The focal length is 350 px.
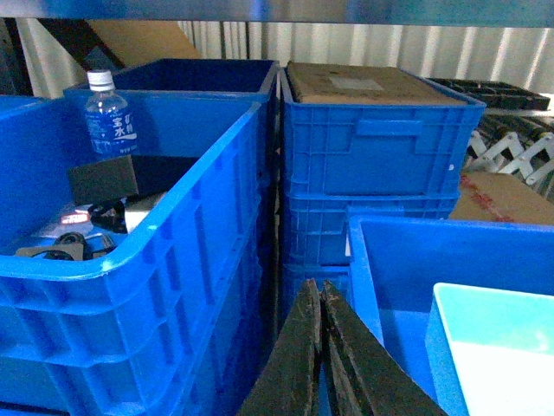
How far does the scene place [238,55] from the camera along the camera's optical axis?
1.481 m

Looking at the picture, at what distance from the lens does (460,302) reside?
473mm

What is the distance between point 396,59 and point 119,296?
64.10 inches

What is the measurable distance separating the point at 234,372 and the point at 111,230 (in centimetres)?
27.0

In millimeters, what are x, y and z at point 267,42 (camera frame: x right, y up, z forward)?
(-72, 752, 1499)

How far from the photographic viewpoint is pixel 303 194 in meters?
0.610

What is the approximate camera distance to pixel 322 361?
0.098 meters

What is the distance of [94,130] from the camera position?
19.76 inches

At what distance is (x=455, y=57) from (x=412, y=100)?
3.780 ft

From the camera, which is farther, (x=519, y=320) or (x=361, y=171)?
(x=361, y=171)

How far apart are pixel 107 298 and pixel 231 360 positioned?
31.3 centimetres

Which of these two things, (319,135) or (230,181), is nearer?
(230,181)

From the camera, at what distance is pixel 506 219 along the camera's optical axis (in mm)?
832

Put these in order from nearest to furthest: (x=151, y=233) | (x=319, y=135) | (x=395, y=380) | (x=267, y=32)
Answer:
(x=395, y=380) → (x=151, y=233) → (x=319, y=135) → (x=267, y=32)

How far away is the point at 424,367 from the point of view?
47.1cm

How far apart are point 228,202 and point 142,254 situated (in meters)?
0.224

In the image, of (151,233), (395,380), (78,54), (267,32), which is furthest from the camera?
(267,32)

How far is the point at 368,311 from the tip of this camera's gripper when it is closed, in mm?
262

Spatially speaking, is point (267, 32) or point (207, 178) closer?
point (207, 178)

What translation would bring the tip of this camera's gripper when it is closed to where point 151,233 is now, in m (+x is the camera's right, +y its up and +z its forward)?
(-0.089, 0.012, 0.114)

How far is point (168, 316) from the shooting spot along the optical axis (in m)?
0.253

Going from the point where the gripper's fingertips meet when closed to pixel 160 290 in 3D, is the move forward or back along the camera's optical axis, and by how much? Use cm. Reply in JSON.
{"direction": "forward", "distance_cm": 13.9}

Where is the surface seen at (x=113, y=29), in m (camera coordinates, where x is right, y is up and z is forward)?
(-0.470, 0.518, 0.963)

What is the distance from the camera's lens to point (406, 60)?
5.049ft

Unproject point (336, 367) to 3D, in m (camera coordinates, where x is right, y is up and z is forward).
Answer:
(0.013, -0.036, 0.084)

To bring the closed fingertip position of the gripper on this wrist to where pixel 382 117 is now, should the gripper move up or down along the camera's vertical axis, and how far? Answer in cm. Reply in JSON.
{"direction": "up", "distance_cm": 17.9}

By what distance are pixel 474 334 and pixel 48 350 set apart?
510mm
